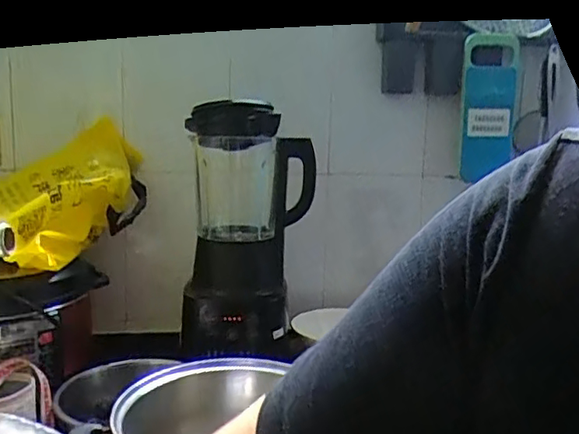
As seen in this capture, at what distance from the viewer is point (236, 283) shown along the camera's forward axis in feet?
3.024

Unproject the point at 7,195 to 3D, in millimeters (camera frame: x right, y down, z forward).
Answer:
(-474, -36, 952)

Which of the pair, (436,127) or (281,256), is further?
(436,127)

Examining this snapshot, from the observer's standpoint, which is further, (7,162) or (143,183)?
(7,162)

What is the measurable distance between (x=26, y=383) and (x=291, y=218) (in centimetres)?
46.7

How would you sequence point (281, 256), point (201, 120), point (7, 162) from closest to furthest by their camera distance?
point (201, 120)
point (281, 256)
point (7, 162)

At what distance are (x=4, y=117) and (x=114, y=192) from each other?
1.316 ft

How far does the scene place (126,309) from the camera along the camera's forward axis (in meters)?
1.035

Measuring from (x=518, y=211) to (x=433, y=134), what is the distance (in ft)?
3.090

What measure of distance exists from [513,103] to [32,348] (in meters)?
0.949

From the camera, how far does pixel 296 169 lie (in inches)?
38.20

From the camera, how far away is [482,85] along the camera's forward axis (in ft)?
3.527

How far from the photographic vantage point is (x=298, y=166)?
3.181 ft

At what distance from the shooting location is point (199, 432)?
744 mm

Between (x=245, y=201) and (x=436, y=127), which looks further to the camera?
(x=436, y=127)

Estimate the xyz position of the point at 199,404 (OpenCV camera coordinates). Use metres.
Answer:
(-0.118, 0.245, 0.742)

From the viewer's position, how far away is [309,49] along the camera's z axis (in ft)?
3.121

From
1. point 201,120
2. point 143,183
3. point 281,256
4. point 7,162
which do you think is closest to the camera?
point 201,120

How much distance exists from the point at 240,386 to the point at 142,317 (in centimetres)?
39.4

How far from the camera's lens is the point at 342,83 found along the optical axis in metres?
1.077

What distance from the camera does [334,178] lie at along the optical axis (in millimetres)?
1085

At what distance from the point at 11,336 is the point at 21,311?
0.035 meters

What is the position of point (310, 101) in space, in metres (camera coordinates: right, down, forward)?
(0.037, -0.197, 0.967)
